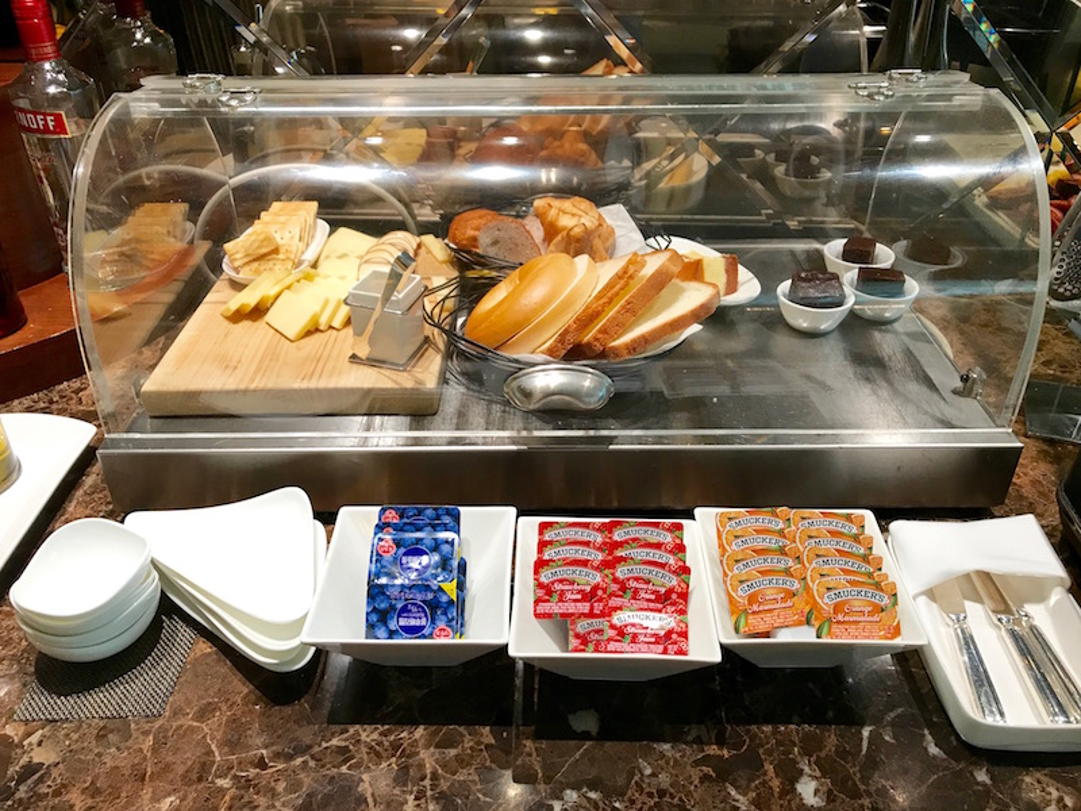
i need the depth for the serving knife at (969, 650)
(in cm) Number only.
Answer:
65.4
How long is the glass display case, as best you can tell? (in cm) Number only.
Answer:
75.0
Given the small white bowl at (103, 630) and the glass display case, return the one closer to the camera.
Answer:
small white bowl
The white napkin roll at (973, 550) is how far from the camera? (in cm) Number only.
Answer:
70.2
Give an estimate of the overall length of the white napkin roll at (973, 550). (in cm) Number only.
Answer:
11.0
